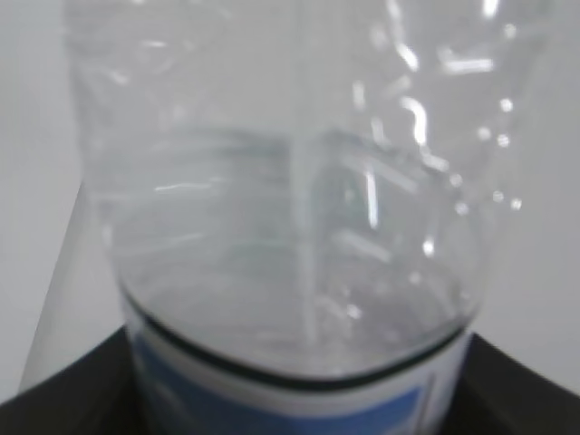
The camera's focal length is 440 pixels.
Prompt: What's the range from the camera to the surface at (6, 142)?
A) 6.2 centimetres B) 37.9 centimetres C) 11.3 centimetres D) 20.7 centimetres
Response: B

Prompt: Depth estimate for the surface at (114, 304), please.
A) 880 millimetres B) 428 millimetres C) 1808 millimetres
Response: B

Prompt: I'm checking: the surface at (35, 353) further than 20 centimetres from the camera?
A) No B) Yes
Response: B

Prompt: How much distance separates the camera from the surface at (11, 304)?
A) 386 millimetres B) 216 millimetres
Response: A

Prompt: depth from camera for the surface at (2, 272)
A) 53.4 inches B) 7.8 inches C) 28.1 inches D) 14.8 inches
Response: D

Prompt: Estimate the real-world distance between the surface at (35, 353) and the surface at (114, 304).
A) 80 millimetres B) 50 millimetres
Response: A

